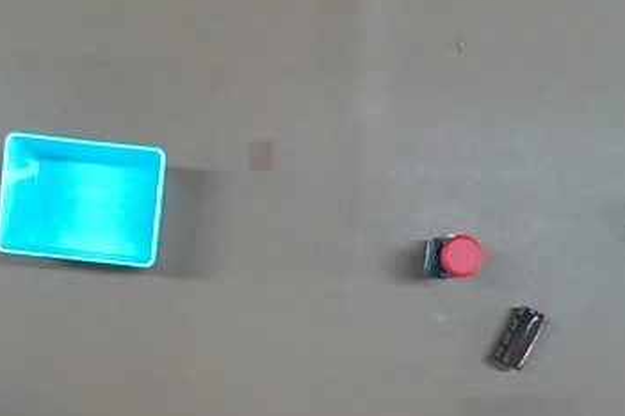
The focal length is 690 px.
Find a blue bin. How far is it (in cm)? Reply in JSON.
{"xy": [81, 200], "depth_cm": 68.6}
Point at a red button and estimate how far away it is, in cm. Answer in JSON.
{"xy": [460, 255], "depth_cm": 62.6}
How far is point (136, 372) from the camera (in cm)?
69.6
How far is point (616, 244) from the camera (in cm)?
70.6
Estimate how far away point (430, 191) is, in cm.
69.8
